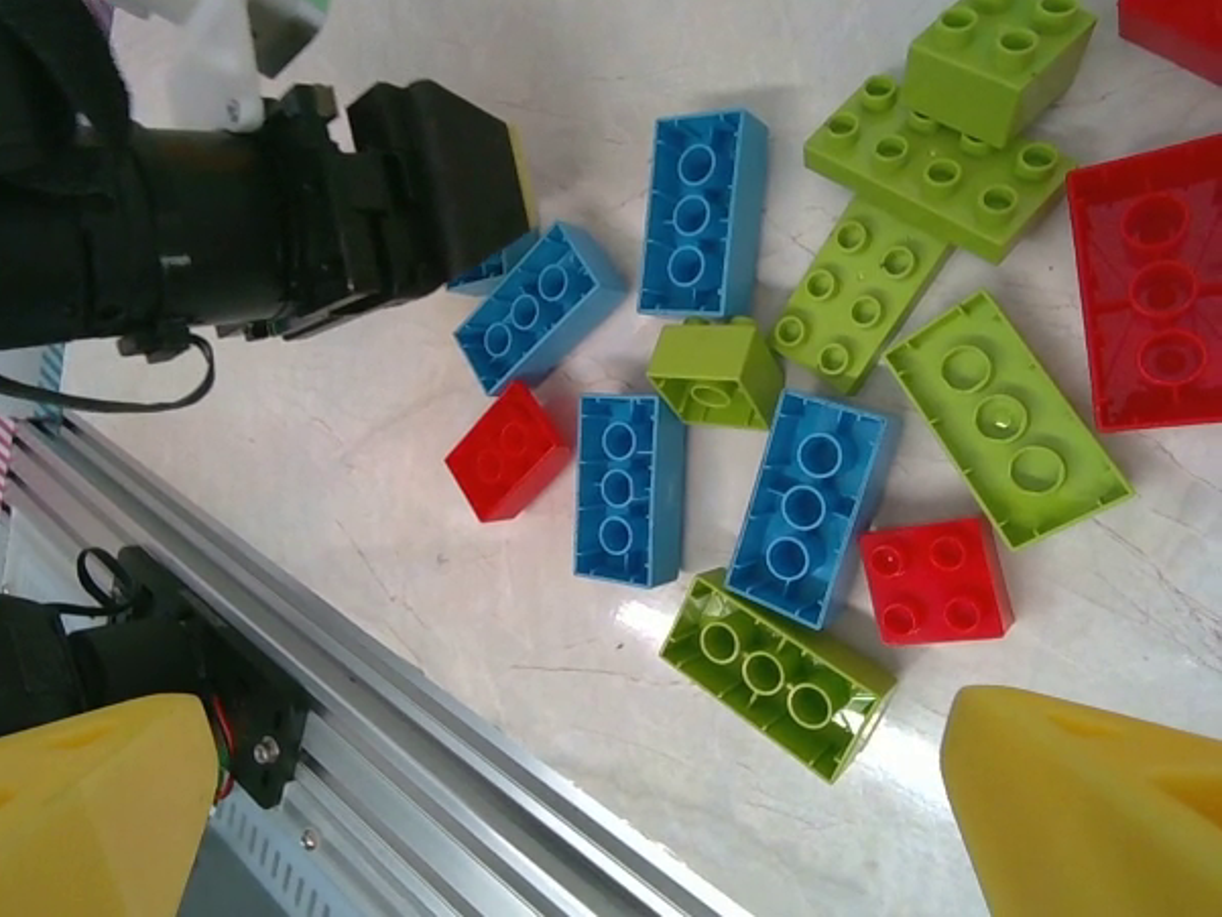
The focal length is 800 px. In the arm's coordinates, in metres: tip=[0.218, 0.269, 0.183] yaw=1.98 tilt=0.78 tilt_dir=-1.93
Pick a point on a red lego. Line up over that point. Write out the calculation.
Red lego: at (934, 576)
Where the gripper would land: (899, 580)
Error right in the image ~ 0.008 m
Error up in the image ~ 0.002 m
Image right, in the arm's axes = (cos(yaw), sin(yaw)) = (cos(1.98), sin(1.98)) = (-0.398, 0.917)
Image up, in the arm's axes = (-sin(yaw), cos(yaw)) = (-0.917, -0.398)
Move = error right * image right + error up * image up = 0.008 * (-0.398, 0.917) + 0.002 * (-0.917, -0.398) = (-0.005, 0.007) m
Target = tip + move = (0.218, 0.269) + (-0.005, 0.007) = (0.213, 0.276) m
Length of the move = sqrt((-0.005)**2 + 0.007**2) = 0.009 m
Lined up before moving (within 0.02 m)? 0.009 < 0.02, so yes
